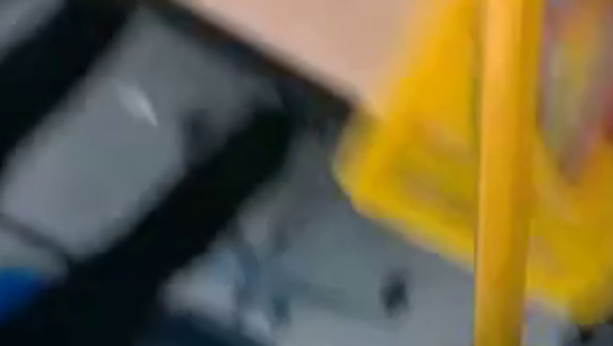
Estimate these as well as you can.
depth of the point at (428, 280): 5.4 feet.
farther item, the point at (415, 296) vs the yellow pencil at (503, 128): The point at (415, 296).
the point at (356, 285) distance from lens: 5.8 feet.
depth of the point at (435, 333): 5.8 feet.
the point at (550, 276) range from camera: 0.9 feet.
